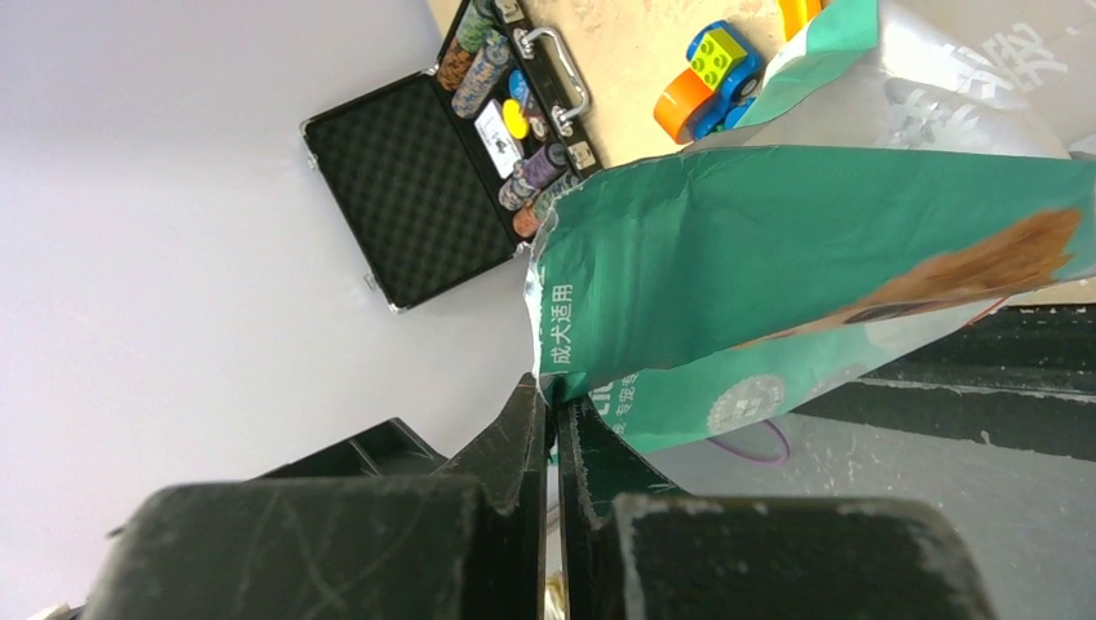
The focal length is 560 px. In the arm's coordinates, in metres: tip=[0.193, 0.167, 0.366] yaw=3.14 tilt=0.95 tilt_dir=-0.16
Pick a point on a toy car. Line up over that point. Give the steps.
Toy car: pixel (720, 78)
Spot straight below the gripper: (1074, 126)
Offset right in the picture: about -0.215 m
Offset up in the picture: about -0.017 m (measured in the arm's xy plane; from this camera angle, the point appears above the landing spot)
Picture right, in the arm's axes = (cos(yaw), sin(yaw)) = (cos(3.14), sin(3.14)) = (-1.000, 0.002)
Picture up, in the arm's axes = (-sin(yaw), cos(yaw)) = (-0.002, -1.000)
Move = offset right * picture right + offset up * picture up = -0.215 * (-1.000, 0.002) + (-0.017) * (-0.002, -1.000) = (0.215, 0.017) m
Target = tip + move = (0.193, 0.167) + (0.215, 0.017) = (0.408, 0.184) m
Length of the move = sqrt(0.215^2 + 0.017^2) = 0.216 m
Lined up before the move (within 0.02 m)? 0.216 >= 0.02, so no
